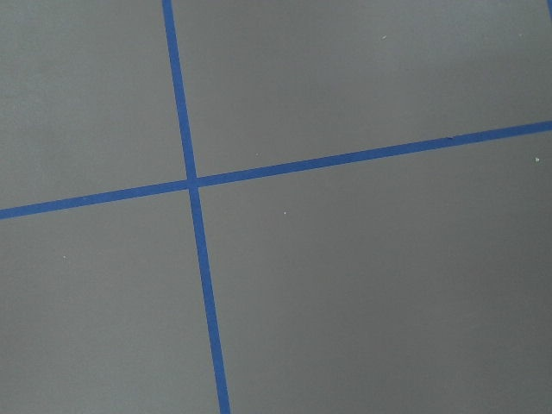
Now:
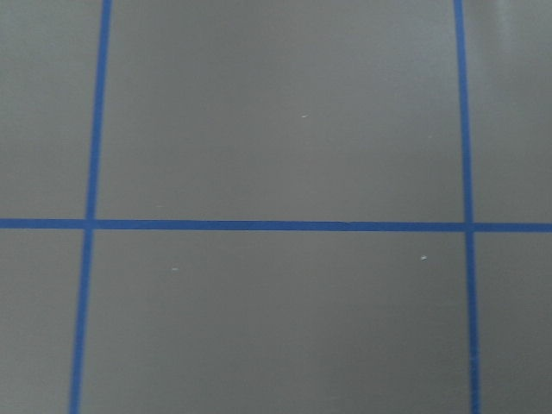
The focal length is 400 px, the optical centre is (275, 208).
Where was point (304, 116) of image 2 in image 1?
[385, 36]
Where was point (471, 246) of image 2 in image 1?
out of view
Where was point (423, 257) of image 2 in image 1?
[537, 159]
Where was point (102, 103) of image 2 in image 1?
[181, 62]
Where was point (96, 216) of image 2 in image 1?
[197, 175]
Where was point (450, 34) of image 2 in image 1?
out of view
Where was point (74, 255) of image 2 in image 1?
[184, 216]
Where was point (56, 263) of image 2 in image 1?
[169, 226]
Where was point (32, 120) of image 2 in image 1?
[117, 92]
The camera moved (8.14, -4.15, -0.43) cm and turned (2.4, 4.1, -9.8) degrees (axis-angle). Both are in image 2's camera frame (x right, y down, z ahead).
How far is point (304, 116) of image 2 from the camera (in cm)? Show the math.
Match in image 1: (385, 36)
Lens distortion: small
With the camera's turn undone = (385, 36) rotated by (-2.4, -4.1, 9.8) degrees = (379, 76)
Shift in x = 379 − 304 = 75 px
Pixels from centre = 379 − 275 = 104 px
Depth = (focal length × move right − pixels from centre × move ahead) / shift = (400 × 8.14 − 104 × (-0.43)) / 75 = (3256 − (-44.72)) / 75 = 3300.72 / 75 = 44.0 cm
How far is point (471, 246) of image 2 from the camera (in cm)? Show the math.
Match in image 1: out of view, so can't triangulate
Estimated depth ≈ 43.8 cm
